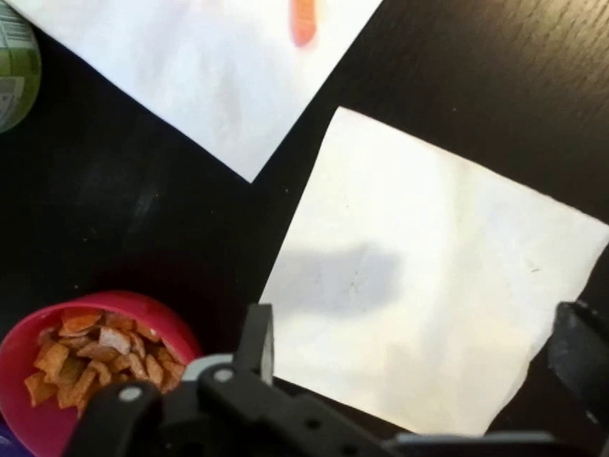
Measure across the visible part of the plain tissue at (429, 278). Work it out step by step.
Actual span ≈ 17.1 cm
Endpoints: (371, 414), (478, 164)
Span in the image = √((478 − 371)² + (414 − 164)²) = 272 px
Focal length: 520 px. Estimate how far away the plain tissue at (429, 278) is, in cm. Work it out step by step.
Distance from the camera = focal length × actual span ÷ span in the image = 520 × 17.1 ÷ 272 = 32.7 cm
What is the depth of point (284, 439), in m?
0.087
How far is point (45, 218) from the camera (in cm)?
31.1
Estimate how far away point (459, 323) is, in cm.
31.3
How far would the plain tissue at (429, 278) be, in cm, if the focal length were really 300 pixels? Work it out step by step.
Distance from the camera = focal length × actual span ÷ span in the image = 300 × 17.1 ÷ 272 = 18.9 cm
